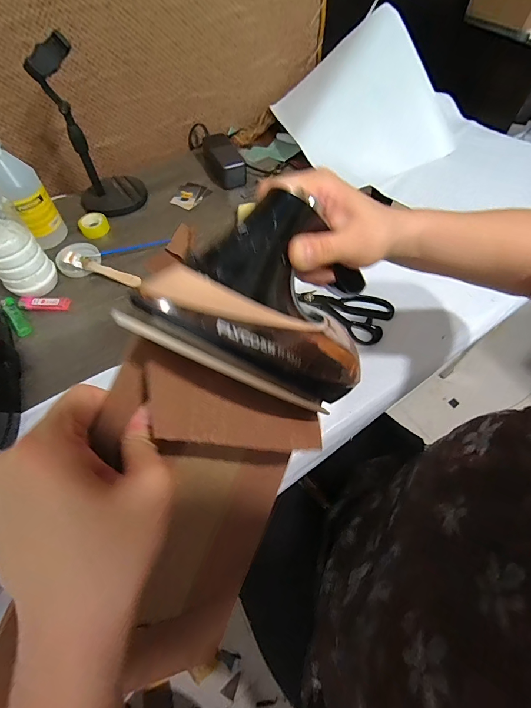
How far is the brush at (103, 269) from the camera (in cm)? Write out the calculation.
Edge pixels: (65, 256), (140, 285)
True span across the view ≈ 13.6 cm
Span in the image = √((140 - 65)² + (285 - 256)²) = 80 px
Focal length ≈ 350 px
Depth = focal length × true span / span in the image = 350 × 13.6 / 80 = 59.5 cm
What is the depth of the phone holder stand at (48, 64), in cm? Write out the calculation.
Edge pixels: (35, 45), (125, 215)
True span across the view ≈ 33.6 cm
Span in the image = √((125 - 35)² + (215 - 45)²) = 192 px
Depth = focal length × true span / span in the image = 350 × 33.6 / 192 = 61.2 cm
